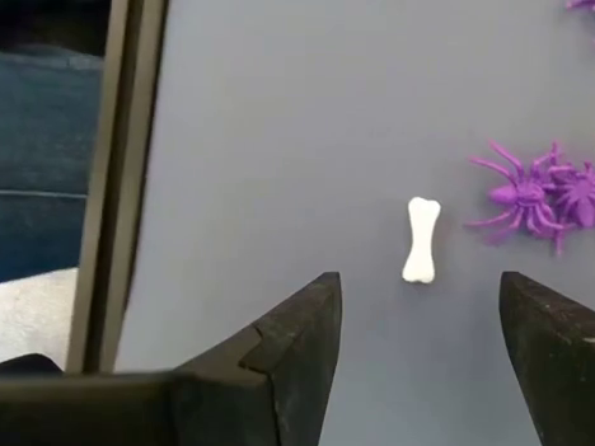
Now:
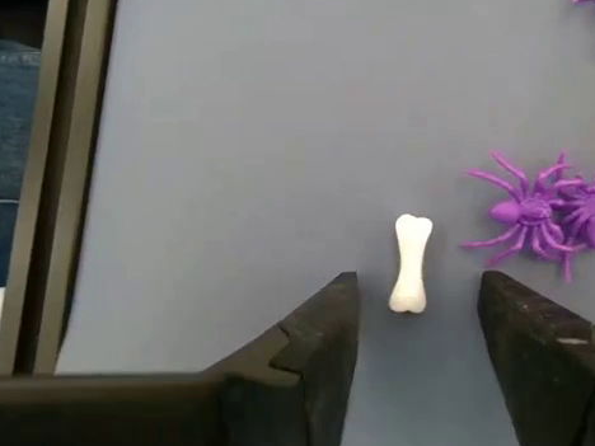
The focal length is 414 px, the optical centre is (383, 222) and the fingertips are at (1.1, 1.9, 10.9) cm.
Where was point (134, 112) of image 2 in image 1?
[183, 112]
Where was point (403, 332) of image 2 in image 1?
[415, 302]
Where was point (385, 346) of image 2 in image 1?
[398, 315]
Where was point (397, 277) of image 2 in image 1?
[409, 252]
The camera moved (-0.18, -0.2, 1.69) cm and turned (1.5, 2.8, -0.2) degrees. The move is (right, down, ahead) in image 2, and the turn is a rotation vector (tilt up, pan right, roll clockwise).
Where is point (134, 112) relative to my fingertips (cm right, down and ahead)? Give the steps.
Same point in image 1: (183, 112)
Lens distortion: small
With the camera's turn undone = (183, 112) rotated by (-1.5, -2.8, 0.2) degrees = (159, 120)
Shift in x = 159 - 134 = 25 px
Pixels from centre = 159 - 383 = -224 px
Depth = (focal length * move right - pixels from centre * move ahead) / shift = (414 * (-0.18) - (-224) * 1.69) / 25 = (-74.52 - (-378.56)) / 25 = 304.04 / 25 = 12.2 cm
Right of the camera = (x - centre x) * depth / focal length = (134 - 383) * 12.2 / 414 = -7.3 cm
Down from the camera = (y - centre y) * depth / focal length = (112 - 222) * 12.2 / 414 = -3.2 cm
From the fingertips = (right, down, depth) - fingertips = (-7.3, -3.2, 12.2) - (1.1, 1.9, 10.9) = (-8.4, -5.1, 1.3) cm
If I closed now, would that point be between the fingertips? no
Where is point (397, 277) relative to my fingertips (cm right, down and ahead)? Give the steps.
Same point in image 1: (409, 252)
Lens distortion: small
With the camera's turn undone = (409, 252) rotated by (-1.5, -2.8, 0.2) degrees = (389, 263)
Shift in y = 263 - 277 = -14 px
Pixels from centre = 263 - 222 = 41 px
Depth = (focal length * move down - pixels from centre * move ahead) / shift = (414 * (-0.2) - 41 * 1.69) / (-14) = (-82.8 - 69.29) / (-14) = -152.09 / (-14) = 10.9 cm
Right of the camera = (x - centre x) * depth / focal length = (397 - 383) * 10.9 / 414 = 0.4 cm
Down from the camera = (y - centre y) * depth / focal length = (277 - 222) * 10.9 / 414 = 1.4 cm
From the fingertips = (right, down, depth) - fingertips = (0.4, 1.4, 10.9) - (1.1, 1.9, 10.9) = (-0.7, -0.5, 0.0) cm
If I closed now, would that point be between the fingertips? yes
